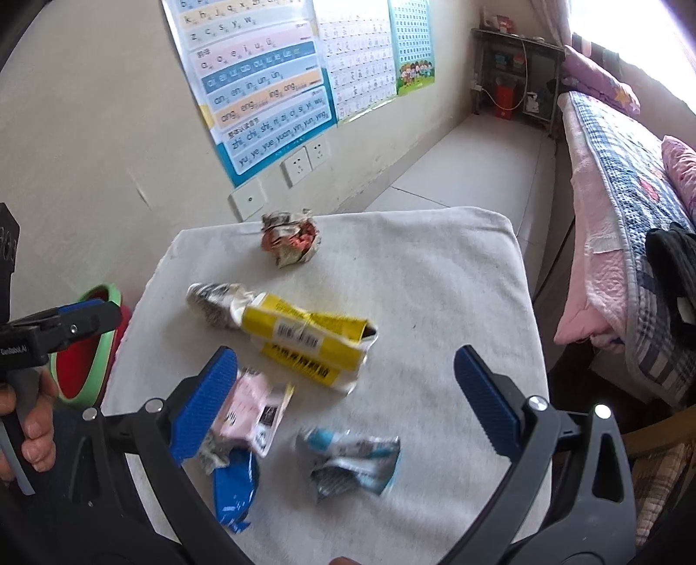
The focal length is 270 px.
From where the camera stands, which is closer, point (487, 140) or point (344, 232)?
point (344, 232)

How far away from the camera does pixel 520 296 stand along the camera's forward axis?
0.827 ft

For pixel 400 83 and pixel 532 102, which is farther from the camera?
pixel 532 102

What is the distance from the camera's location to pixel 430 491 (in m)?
0.157

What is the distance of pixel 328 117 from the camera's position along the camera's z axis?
0.719 meters

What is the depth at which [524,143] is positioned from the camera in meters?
1.313

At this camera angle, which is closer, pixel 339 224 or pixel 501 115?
pixel 339 224

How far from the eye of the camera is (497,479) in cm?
14.9

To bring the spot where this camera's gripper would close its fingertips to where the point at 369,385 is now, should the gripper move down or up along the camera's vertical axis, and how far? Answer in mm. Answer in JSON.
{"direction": "down", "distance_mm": 65}

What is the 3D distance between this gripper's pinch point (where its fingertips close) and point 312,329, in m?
0.097

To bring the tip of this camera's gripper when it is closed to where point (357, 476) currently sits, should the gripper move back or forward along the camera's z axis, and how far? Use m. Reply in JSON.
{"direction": "forward", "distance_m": 0.026}

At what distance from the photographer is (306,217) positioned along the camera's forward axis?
30.2cm

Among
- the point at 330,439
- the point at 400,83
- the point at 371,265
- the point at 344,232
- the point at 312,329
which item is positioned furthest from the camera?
the point at 400,83

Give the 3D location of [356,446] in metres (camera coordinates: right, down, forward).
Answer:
(0.007, 0.123, 0.162)

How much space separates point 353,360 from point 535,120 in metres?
2.251

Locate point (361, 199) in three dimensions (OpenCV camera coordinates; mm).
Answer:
(56, -296, 1037)

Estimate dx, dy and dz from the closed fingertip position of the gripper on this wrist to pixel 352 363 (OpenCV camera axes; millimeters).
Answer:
(3, 36, 78)

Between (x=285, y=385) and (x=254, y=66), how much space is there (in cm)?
65.2

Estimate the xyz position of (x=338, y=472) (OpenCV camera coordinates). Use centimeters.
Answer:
(-0.7, 14.9, 15.9)

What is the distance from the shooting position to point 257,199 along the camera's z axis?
671 mm

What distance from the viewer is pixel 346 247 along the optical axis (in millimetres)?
335

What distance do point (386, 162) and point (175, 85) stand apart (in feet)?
2.943

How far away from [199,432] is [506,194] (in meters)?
1.318

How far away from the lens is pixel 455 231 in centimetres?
31.8

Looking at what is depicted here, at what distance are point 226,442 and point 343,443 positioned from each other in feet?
0.324

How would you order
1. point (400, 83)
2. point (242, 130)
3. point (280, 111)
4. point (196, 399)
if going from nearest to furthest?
point (196, 399), point (242, 130), point (280, 111), point (400, 83)

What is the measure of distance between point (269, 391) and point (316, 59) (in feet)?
2.580
